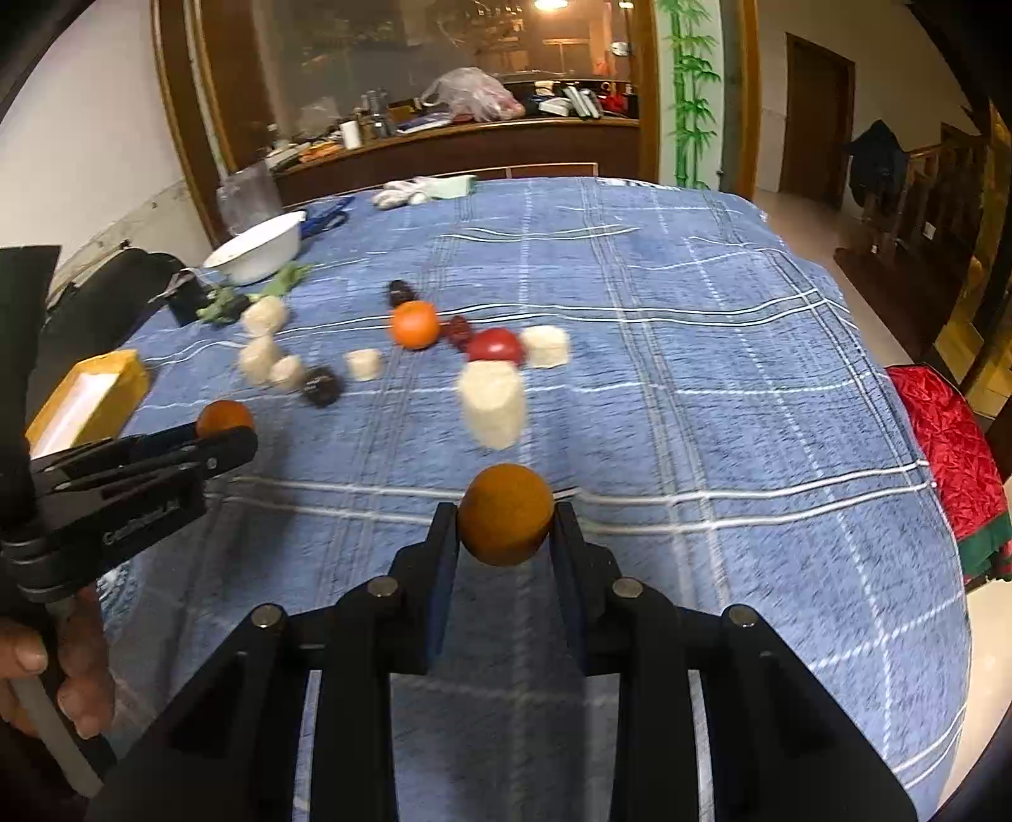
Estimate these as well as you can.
Operator: Towing the beige chunk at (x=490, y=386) and the orange at (x=504, y=518) away from the lens together, is the orange at (x=504, y=518) the trailing one?
Robot: yes
Operator: If a function returns true when its first argument is nearer the camera, does `check(the beige chunk, the orange at (x=504, y=518))` return true?
Robot: no
